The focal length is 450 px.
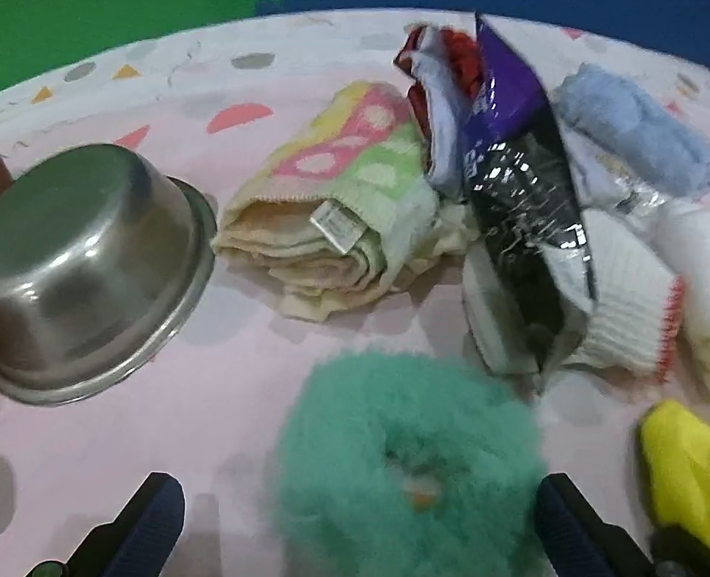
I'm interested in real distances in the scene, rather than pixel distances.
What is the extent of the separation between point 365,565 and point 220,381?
3.18 inches

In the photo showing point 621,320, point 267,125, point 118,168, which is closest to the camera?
point 621,320

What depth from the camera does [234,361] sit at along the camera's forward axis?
152 millimetres

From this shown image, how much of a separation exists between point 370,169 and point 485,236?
43 mm

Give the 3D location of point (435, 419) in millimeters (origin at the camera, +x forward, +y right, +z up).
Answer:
(112, 21, -34)

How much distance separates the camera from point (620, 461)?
5.13 inches

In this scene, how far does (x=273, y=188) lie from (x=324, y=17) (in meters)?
0.293

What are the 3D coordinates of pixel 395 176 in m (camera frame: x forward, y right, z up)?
(0.145, 0.013, 0.037)

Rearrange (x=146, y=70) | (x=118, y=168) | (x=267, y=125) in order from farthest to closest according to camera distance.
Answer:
1. (x=146, y=70)
2. (x=267, y=125)
3. (x=118, y=168)

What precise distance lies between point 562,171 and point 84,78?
0.366 meters

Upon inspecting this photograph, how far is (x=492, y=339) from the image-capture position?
14.4 centimetres

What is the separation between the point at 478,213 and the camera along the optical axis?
0.135 m

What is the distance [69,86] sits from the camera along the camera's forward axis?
0.298 metres

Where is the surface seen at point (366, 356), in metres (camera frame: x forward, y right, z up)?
(0.130, 0.003, -0.020)

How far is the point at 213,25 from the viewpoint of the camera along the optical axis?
347 mm

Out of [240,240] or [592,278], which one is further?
[240,240]

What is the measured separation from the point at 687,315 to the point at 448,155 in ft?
0.354

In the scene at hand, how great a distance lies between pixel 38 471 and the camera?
0.124 m

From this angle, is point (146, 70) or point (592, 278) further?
point (146, 70)

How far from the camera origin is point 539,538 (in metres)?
0.095

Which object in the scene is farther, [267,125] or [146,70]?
[146,70]

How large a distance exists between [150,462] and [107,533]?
2.38 inches

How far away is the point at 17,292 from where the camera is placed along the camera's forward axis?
0.415ft
